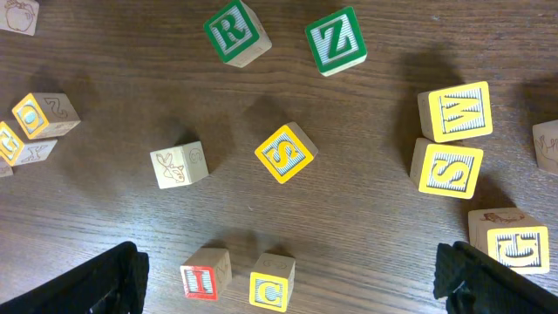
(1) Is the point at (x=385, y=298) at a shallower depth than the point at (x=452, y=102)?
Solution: no
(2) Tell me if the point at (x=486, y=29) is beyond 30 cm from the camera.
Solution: no
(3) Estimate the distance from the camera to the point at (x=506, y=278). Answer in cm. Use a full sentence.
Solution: From the lens, the point at (x=506, y=278) is about 6.7 cm away.
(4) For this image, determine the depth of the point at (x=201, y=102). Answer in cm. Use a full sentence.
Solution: Looking through the camera, the point at (x=201, y=102) is about 23.1 cm away.
